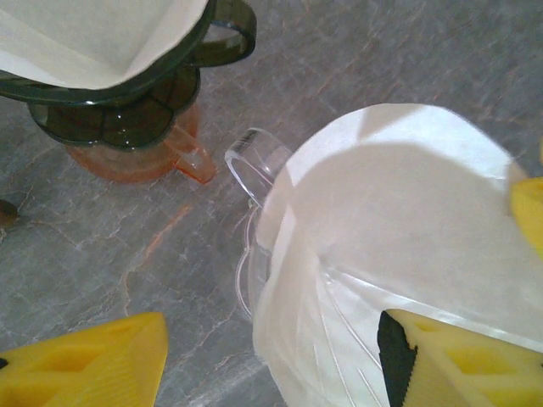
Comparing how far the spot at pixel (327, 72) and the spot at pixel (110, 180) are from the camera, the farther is the spot at pixel (327, 72).
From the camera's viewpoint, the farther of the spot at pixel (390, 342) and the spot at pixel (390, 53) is the spot at pixel (390, 53).
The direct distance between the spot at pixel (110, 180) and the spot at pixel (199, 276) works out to 10.4 cm.
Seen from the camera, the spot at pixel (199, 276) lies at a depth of 27.1 cm.
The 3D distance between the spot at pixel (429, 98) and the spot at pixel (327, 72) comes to 11.4 cm.
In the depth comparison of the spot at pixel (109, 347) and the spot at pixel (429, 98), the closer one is the spot at pixel (109, 347).
